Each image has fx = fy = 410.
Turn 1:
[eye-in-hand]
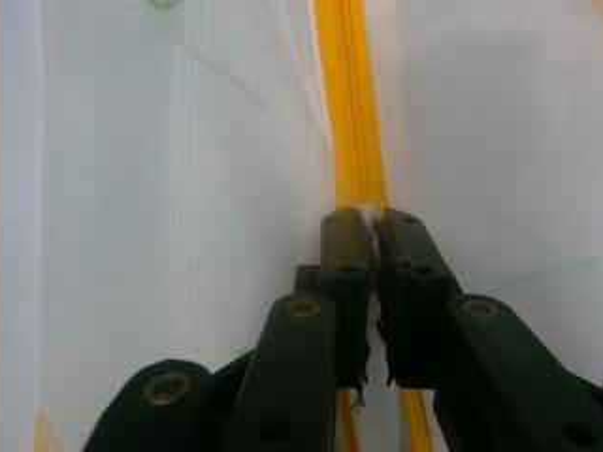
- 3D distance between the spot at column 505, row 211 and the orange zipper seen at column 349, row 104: 5 cm
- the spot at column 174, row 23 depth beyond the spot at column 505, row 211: 2 cm
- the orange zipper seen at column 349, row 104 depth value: 11 cm
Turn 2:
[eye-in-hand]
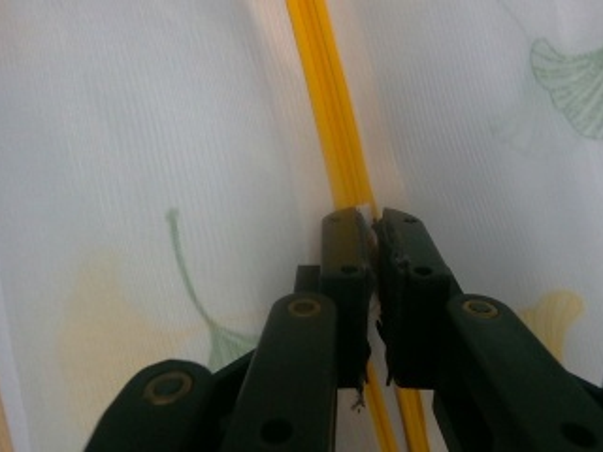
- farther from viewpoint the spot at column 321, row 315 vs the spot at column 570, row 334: The spot at column 570, row 334
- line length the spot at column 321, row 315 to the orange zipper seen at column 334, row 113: 6 cm
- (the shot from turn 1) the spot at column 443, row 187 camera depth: 12 cm
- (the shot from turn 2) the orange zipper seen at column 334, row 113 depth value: 11 cm
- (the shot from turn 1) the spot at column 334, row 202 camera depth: 11 cm
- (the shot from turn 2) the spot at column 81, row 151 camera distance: 11 cm
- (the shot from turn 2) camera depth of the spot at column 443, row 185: 10 cm
